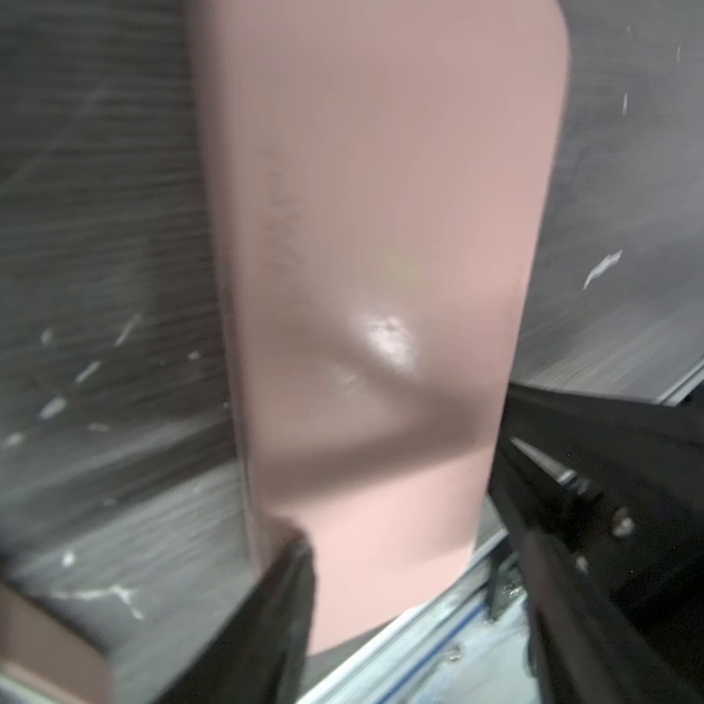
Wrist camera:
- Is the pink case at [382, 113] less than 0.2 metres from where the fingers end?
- Yes.
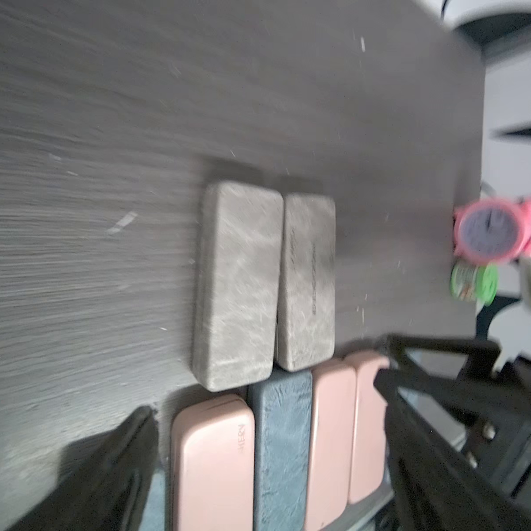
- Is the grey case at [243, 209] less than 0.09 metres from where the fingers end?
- No.
